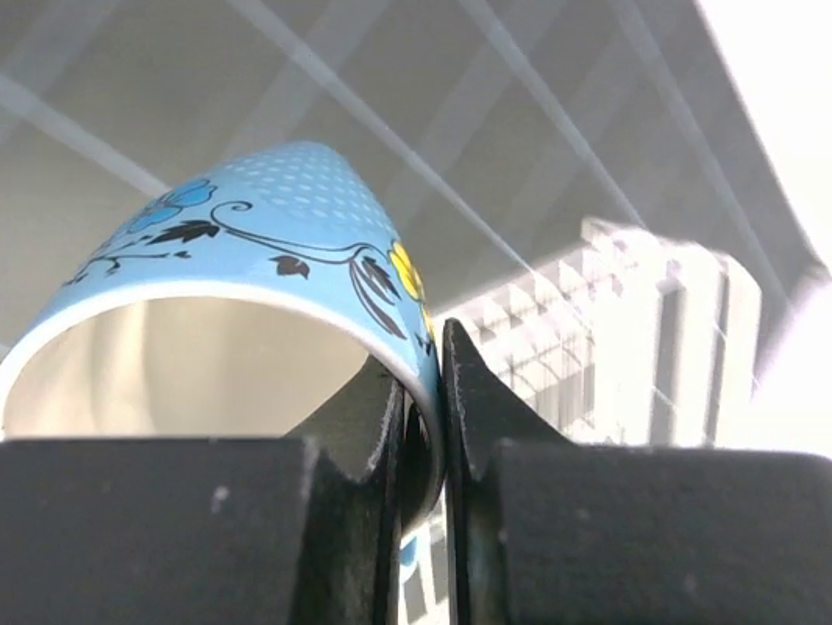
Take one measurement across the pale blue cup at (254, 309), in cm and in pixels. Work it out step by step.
Physical span: about 6.8 cm
Endpoints: (67, 281), (433, 337)
Span in pixels = sqrt((433 - 67)^2 + (337 - 281)^2) = 370 px
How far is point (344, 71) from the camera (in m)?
0.370
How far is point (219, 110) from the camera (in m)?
0.332
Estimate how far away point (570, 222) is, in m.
0.532
